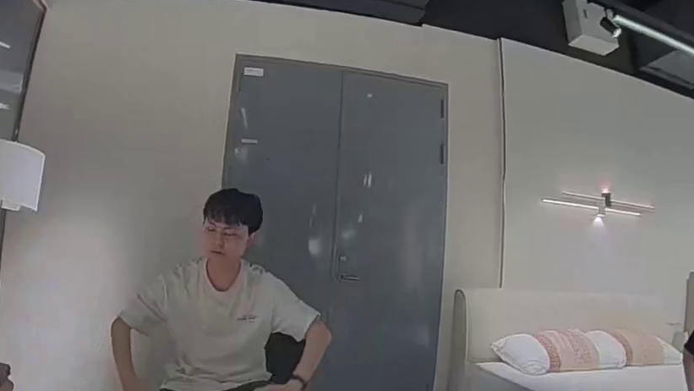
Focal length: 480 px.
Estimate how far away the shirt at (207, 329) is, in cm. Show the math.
Physical size: about 55.2 cm
Endpoints: (161, 384), (261, 268)
Size in pixels = sqrt((261 - 161)^2 + (384 - 268)^2) = 153 px
Depth = focal length * physical size / size in pixels = 480 * 55.2 / 153 = 173.2 cm
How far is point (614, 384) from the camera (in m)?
1.941
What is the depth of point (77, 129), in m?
2.817
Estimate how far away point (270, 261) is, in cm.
289.6
